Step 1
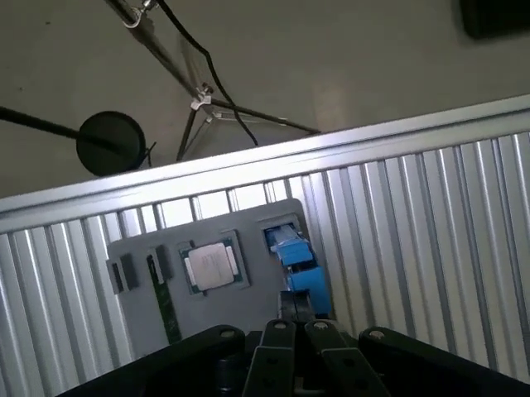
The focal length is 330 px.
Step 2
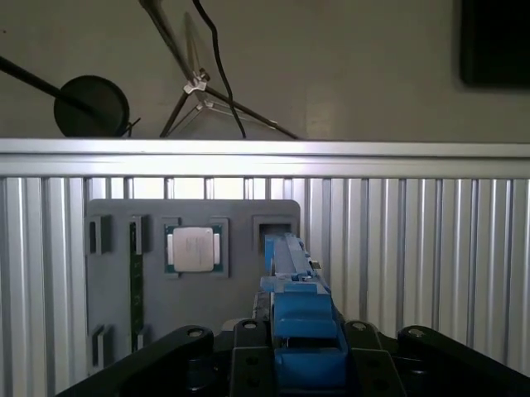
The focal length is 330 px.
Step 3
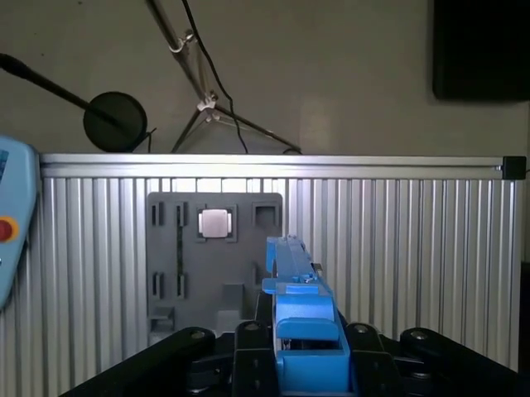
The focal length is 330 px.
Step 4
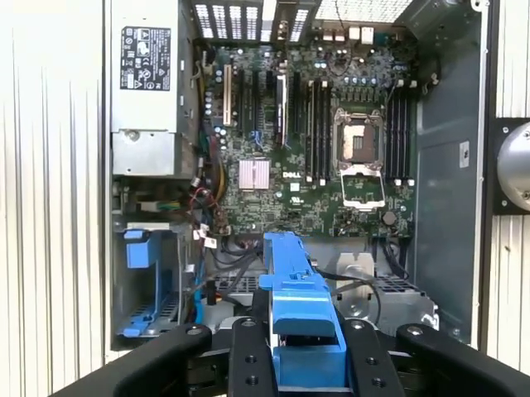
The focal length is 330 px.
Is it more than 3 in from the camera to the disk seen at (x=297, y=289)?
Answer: Yes.
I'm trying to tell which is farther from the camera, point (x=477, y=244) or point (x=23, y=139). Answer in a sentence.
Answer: Point (x=23, y=139) is more distant.
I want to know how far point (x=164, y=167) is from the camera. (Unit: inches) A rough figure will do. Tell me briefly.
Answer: About 13 in from the camera.
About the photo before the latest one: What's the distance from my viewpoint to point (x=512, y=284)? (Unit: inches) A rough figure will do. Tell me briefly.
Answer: Roughly 22 in from the viewpoint.
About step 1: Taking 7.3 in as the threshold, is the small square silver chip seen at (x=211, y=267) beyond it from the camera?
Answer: Yes.
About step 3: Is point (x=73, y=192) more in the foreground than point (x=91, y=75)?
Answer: Yes.
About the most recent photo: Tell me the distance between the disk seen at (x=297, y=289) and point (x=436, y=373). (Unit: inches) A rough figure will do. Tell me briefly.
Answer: Just about 2 in.
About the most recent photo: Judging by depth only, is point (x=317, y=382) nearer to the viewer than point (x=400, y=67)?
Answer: Yes.
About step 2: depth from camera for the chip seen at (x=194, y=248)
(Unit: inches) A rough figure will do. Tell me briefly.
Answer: Looks like 12 in.
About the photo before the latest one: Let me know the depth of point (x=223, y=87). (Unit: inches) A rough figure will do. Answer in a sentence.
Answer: I'd estimate 52 in.
